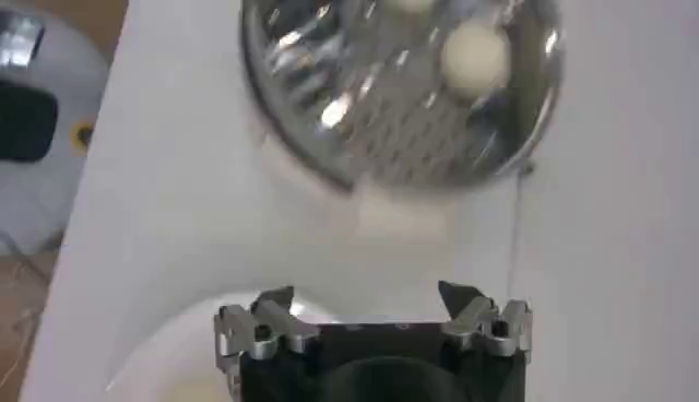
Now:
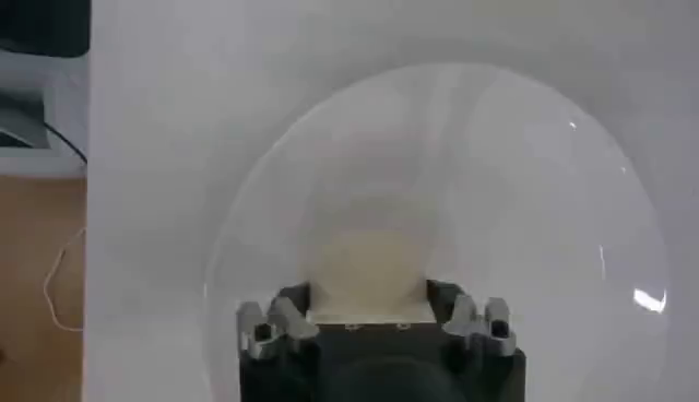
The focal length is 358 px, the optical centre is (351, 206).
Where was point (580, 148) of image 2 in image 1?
hidden
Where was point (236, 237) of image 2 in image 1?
[122, 381]
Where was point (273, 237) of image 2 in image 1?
[145, 380]
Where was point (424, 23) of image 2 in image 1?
[257, 258]
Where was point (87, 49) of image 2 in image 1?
[42, 158]
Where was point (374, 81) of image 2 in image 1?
[215, 299]
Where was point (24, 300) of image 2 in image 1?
out of view
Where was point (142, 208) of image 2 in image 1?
[68, 357]
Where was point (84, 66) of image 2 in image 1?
[36, 170]
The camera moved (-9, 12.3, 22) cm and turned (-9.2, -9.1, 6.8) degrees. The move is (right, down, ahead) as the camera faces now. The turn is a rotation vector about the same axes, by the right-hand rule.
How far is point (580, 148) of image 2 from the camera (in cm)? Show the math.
Match in image 1: hidden, so can't triangulate
Depth ≈ 23.7 cm
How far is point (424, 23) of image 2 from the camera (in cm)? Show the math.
Match in image 1: (257, 258)
Lens distortion: small
With the camera's turn undone = (257, 258) rotated by (9.2, 9.1, -6.8) degrees = (320, 207)
Disparity in y = 207 − 23 = 184 px
Pixels from centre = 207 − 206 = 1 px
Depth = (focal length × move down − pixels from centre × move ahead) ÷ disparity = (358 × 12.3 − 1 × 22) ÷ 184 = (4403.4 − 22) ÷ 184 = 4381.4 ÷ 184 = 23.8 cm
